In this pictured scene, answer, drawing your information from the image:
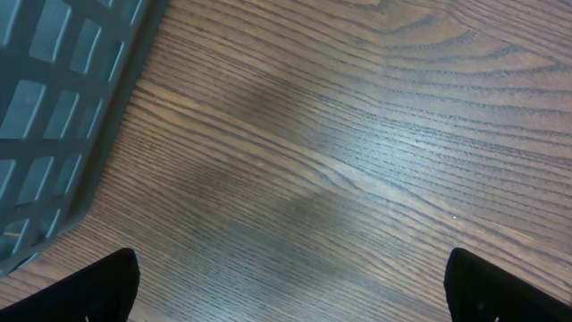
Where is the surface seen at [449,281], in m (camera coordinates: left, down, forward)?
(-0.047, 0.035, 0.084)

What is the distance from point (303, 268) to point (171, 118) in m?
0.150

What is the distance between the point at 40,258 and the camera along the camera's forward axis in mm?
228

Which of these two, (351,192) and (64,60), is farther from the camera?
(351,192)

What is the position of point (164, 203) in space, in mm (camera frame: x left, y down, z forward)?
(94, 32, 221)

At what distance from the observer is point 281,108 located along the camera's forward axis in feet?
0.701

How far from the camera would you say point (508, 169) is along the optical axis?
206 millimetres

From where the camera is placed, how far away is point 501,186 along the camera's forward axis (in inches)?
8.13

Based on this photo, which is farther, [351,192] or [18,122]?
[351,192]

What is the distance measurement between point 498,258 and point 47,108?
0.291 metres

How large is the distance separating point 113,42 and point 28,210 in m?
0.099

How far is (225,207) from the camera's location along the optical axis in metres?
0.219

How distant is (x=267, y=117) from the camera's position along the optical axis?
21.4cm

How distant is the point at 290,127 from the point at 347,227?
85 mm

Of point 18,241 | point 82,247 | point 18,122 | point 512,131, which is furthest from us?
point 82,247

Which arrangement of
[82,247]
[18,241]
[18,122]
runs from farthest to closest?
[82,247] > [18,241] > [18,122]

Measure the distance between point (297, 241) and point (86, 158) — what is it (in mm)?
151

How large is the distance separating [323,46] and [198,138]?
4.51 inches

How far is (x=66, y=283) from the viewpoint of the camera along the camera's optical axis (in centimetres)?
7.0

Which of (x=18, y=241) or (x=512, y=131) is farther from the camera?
(x=512, y=131)

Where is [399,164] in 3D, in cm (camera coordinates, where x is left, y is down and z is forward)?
(-8.1, 0.1, 21.0)

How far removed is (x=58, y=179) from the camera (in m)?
0.162

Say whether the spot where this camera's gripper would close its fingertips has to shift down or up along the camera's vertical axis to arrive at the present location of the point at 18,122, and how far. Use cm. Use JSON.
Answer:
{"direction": "up", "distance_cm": 5.1}

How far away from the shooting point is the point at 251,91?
214 millimetres

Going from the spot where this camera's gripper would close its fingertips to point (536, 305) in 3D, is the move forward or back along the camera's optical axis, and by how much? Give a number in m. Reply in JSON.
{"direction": "back", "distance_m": 0.035}

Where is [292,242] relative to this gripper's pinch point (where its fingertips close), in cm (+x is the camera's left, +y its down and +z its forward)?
(-0.5, 2.6, 12.1)

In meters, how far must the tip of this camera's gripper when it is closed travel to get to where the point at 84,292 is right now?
0.055
